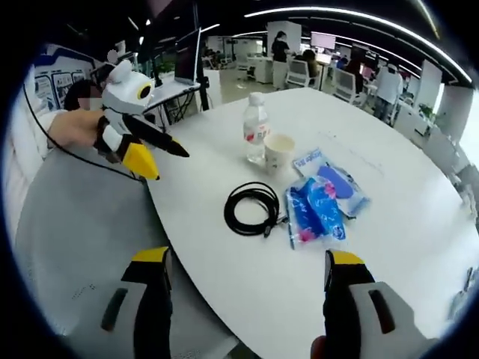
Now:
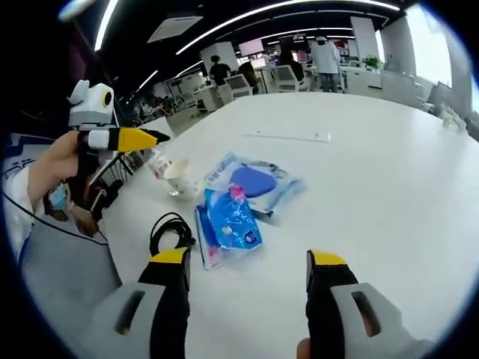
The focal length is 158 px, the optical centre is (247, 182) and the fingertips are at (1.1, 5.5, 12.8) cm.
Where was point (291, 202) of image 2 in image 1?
[360, 213]
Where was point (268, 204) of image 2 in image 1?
[349, 209]
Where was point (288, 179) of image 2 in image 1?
[361, 195]
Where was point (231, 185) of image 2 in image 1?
[328, 182]
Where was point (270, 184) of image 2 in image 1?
[350, 193]
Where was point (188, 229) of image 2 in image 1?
[277, 206]
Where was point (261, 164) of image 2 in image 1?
[342, 171]
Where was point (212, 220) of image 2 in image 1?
[313, 207]
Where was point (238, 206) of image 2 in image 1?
[331, 202]
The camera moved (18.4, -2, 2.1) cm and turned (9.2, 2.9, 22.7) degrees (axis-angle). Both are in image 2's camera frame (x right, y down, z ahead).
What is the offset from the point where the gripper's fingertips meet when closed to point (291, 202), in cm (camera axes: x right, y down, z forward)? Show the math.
In image 1: (360, 213)
Lens distortion: too large to triangulate
Estimated depth ≈ 27.7 cm
Right of the camera ≈ 7.9 cm
Down from the camera ≈ 3.6 cm
Offset = (right, down, depth) - fingertips = (7.9, 3.6, 27.7) - (1.1, 5.5, 12.8) = (6.8, -1.9, 14.9) cm
Between the fingers? no
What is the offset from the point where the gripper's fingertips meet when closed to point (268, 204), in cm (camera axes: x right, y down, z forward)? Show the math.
In image 1: (349, 209)
Lens distortion: too large to triangulate
Estimated depth ≈ 27.1 cm
Right of the camera = (x - centre x) × depth / focal length = (268 - 247) × 27.1 / 158 = 3.6 cm
Down from the camera = (y - centre y) × depth / focal length = (204 - 182) × 27.1 / 158 = 3.8 cm
Offset = (right, down, depth) - fingertips = (3.6, 3.8, 27.1) - (1.1, 5.5, 12.8) = (2.5, -1.7, 14.3) cm
Between the fingers? no
